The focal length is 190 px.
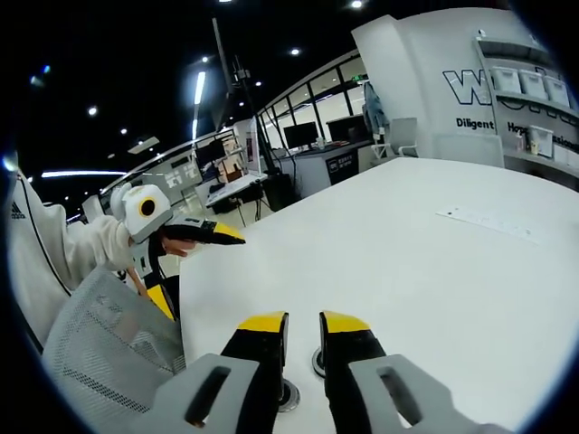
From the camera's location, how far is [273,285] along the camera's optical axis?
12.67 inches

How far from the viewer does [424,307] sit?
0.618ft

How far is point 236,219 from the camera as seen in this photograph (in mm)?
3230

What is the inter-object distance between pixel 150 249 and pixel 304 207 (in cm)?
47.9

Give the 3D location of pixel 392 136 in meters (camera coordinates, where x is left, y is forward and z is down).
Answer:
(-1.168, 2.013, -1.067)

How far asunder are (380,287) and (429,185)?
0.451 m

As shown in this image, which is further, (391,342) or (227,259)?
(227,259)

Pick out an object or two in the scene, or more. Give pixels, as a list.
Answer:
- grey mesh chair (99, 353)

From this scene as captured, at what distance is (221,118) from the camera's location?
27.44 inches

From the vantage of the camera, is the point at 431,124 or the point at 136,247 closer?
the point at 136,247

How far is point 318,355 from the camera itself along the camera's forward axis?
6.53 inches

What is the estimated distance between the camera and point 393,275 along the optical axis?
259mm

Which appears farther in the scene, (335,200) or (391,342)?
(335,200)

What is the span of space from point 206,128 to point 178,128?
0.949 metres

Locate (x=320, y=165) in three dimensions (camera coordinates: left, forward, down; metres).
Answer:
(-0.263, 2.177, -0.667)

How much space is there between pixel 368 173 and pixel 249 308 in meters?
0.736

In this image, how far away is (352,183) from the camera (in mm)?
717

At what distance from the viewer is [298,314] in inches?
9.83
